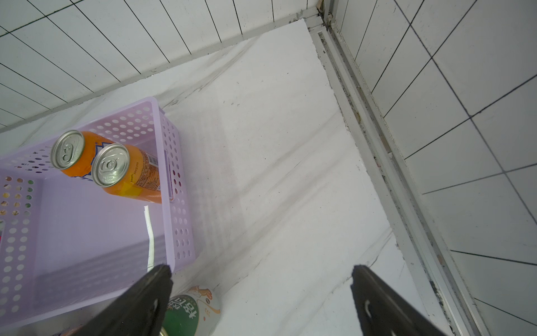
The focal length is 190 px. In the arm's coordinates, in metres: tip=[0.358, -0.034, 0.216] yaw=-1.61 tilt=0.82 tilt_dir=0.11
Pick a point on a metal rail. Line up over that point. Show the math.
Metal rail: pixel (378, 145)
Where the gripper would land: (284, 252)
Offset right in the image ≈ 0.165 m
Offset up in the image ≈ 0.162 m
Image right, in the arm's axes = (cos(yaw), sin(yaw)) = (cos(-1.61), sin(-1.61)) = (-0.039, -0.999)
Image up, in the arm's axes = (-sin(yaw), cos(yaw)) = (0.999, -0.039)
Move = offset right × image right + offset up × image up = 0.165 × (-0.039, -0.999) + 0.162 × (0.999, -0.039) = (0.155, -0.171) m
Target = tip + move = (0.358, -0.034) + (0.155, -0.171) = (0.513, -0.205) m
Length of the move = √(0.155² + (-0.171)²) = 0.231 m
Lined up already (within 0.02 m)? 0.231 ≥ 0.02, so no
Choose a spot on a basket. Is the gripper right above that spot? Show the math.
Basket: pixel (86, 247)
Where the gripper would land: (284, 252)
Offset right in the image ≈ -0.349 m
Offset up in the image ≈ 0.001 m
Image right, in the arm's axes = (cos(yaw), sin(yaw)) = (cos(-1.61), sin(-1.61)) = (-0.039, -0.999)
Image up, in the arm's axes = (-sin(yaw), cos(yaw)) = (0.999, -0.039)
Move = offset right × image right + offset up × image up = -0.349 × (-0.039, -0.999) + 0.001 × (0.999, -0.039) = (0.015, 0.349) m
Target = tip + move = (0.358, -0.034) + (0.015, 0.349) = (0.373, 0.315) m
Length of the move = √(0.015² + 0.349²) = 0.349 m
Lined up (within 0.02 m)? 0.349 ≥ 0.02, so no
